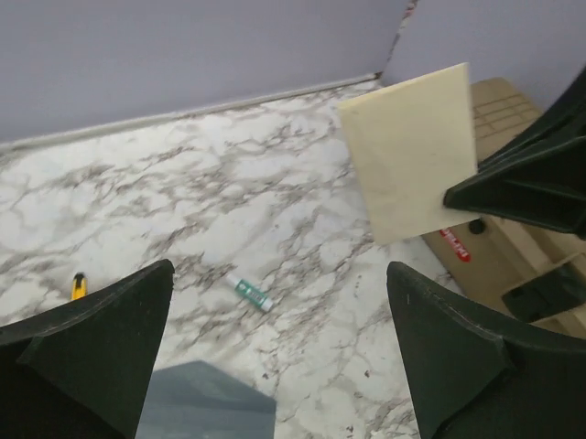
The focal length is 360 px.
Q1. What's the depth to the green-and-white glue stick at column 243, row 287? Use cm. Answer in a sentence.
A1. The distance between the lens and the green-and-white glue stick at column 243, row 287 is 54.4 cm.

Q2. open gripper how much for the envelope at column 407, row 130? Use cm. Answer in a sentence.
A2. Width-wise, the envelope at column 407, row 130 comes in at 7.2 cm.

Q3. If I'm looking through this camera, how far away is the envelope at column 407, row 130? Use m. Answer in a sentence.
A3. From the viewpoint of this photo, the envelope at column 407, row 130 is 0.212 m away.

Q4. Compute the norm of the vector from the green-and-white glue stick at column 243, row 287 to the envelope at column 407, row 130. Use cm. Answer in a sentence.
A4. The envelope at column 407, row 130 lies at a distance from the green-and-white glue stick at column 243, row 287 of about 39.3 cm.

